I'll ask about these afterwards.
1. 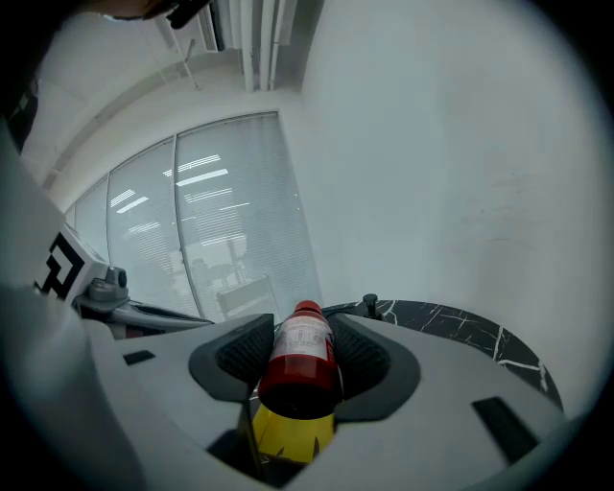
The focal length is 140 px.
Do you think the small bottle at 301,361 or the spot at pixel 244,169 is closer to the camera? the small bottle at 301,361
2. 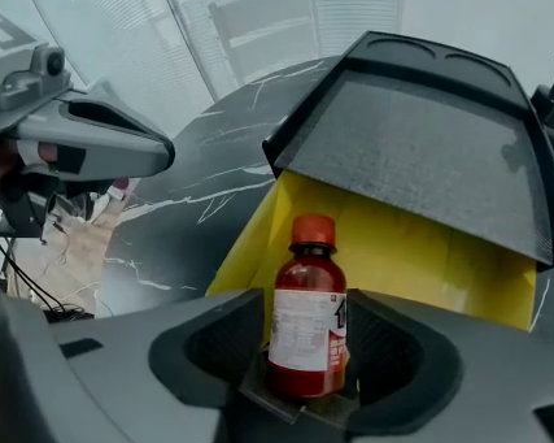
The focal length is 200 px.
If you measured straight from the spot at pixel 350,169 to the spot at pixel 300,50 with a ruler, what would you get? ~73.1 cm
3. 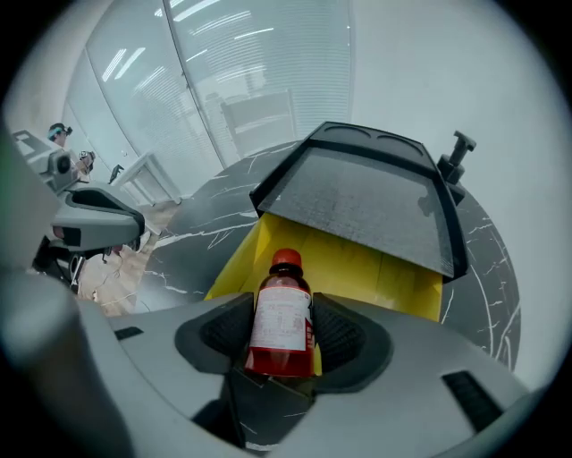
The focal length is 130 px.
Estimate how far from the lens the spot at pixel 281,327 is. ~7.3 cm
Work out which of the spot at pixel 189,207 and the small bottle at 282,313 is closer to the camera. the small bottle at 282,313
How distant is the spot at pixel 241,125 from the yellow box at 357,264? ~68.2 cm
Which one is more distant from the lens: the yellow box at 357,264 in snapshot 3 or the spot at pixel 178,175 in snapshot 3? the spot at pixel 178,175 in snapshot 3
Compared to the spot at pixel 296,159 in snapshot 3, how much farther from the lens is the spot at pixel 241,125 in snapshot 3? ~33.6 cm
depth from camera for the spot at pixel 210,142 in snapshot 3 ~100.7 cm
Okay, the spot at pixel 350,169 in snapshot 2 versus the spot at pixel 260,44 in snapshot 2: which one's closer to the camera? the spot at pixel 350,169 in snapshot 2
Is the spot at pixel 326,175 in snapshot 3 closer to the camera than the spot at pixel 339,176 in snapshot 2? no
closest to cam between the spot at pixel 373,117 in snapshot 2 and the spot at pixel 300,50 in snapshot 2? the spot at pixel 373,117 in snapshot 2
